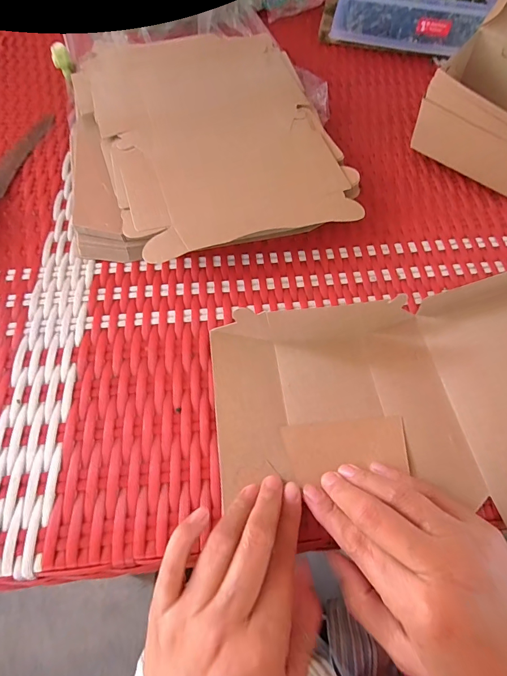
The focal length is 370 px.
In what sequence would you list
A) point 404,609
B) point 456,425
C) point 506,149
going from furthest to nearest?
1. point 506,149
2. point 456,425
3. point 404,609

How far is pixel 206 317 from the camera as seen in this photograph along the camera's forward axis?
309 mm

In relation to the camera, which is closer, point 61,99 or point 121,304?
point 121,304

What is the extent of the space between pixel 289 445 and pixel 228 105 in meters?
0.35

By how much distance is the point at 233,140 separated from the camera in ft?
1.22

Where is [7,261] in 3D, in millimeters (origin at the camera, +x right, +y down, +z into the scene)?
(-218, -67, 332)

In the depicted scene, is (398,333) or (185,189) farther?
(185,189)

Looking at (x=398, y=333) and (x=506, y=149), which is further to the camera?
(x=506, y=149)

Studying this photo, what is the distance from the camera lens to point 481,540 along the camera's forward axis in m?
0.19

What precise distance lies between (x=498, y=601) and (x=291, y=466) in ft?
0.40

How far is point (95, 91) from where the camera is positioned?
39.9 cm

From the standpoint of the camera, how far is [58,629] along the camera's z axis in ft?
2.55

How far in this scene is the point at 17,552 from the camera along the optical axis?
219 mm

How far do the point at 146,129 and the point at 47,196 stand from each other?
118 millimetres

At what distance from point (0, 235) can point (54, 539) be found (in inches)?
10.80

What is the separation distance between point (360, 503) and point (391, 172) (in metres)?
0.34

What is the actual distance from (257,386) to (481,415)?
0.16 metres

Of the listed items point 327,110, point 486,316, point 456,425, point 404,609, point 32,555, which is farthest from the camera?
point 327,110

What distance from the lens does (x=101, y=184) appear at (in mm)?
342

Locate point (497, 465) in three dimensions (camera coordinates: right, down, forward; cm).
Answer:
(16.1, 8.4, 24.7)

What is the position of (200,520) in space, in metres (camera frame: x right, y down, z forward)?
(-0.029, 0.100, 0.206)

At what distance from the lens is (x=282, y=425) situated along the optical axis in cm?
26.4

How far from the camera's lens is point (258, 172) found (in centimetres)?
35.6
